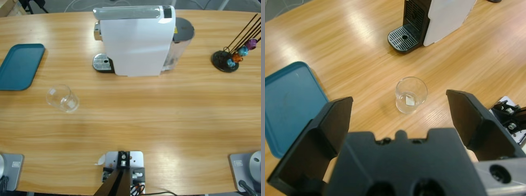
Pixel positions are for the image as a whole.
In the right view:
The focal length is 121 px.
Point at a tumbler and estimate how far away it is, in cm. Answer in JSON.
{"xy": [411, 95], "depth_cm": 34.8}
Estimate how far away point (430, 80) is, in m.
0.368
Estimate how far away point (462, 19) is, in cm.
39.6
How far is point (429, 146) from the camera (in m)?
0.051
